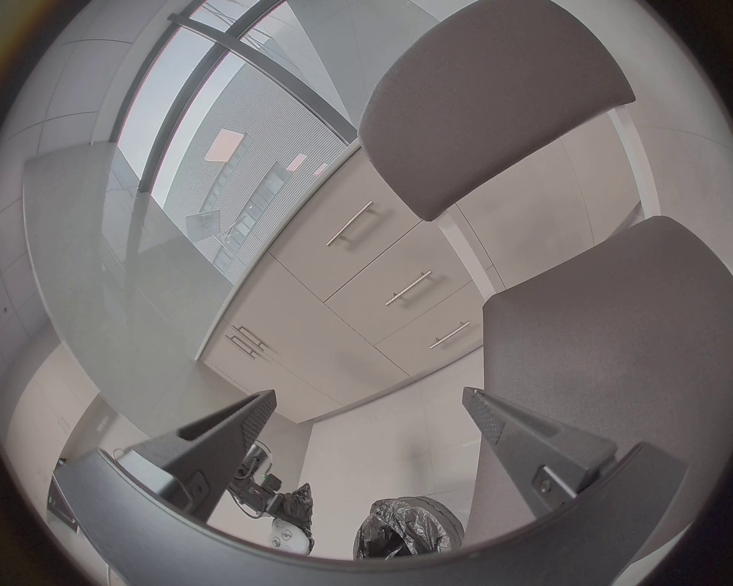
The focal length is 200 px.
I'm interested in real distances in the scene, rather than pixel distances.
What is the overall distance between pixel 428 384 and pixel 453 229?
2.299ft

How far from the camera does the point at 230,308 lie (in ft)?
2.036

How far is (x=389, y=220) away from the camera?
17.84 inches

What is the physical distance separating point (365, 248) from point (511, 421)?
1.545 ft

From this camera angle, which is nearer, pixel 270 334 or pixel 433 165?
pixel 433 165

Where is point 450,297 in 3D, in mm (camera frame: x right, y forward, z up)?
(245, 545, -11)

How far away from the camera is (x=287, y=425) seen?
3.166 feet

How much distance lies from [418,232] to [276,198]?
2.682 ft

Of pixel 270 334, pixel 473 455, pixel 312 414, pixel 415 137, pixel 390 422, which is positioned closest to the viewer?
pixel 415 137

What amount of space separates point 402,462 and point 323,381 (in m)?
0.443

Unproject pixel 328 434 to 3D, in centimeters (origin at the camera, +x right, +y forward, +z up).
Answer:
(-20.5, 93.8, -77.6)

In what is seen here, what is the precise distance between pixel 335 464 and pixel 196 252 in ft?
5.039

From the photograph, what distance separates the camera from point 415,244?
478 mm

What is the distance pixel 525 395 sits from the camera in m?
0.152

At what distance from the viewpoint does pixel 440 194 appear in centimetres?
23.6

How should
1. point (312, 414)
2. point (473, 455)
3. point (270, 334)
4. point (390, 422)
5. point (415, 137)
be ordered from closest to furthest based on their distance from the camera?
point (415, 137) → point (473, 455) → point (270, 334) → point (390, 422) → point (312, 414)

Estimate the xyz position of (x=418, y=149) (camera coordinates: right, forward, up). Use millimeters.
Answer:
(68, 211, 182)

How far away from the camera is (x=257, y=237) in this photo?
1014 mm

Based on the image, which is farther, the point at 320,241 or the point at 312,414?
the point at 312,414

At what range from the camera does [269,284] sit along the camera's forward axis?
0.563 meters

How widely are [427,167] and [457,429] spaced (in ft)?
2.386

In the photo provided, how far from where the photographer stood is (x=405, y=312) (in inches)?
22.84
